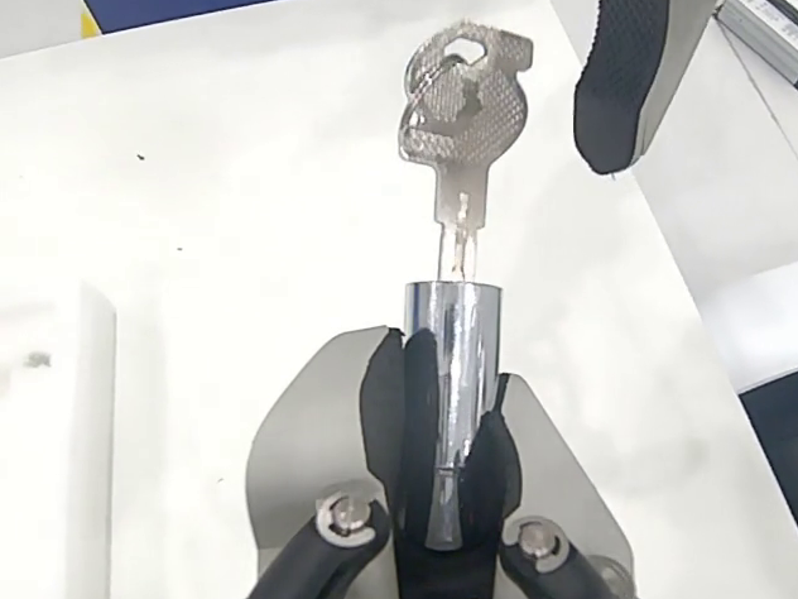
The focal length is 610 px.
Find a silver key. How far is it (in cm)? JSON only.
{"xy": [467, 106], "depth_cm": 11.6}
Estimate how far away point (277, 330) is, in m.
0.406
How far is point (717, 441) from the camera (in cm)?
38.2
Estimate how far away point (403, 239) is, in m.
0.433
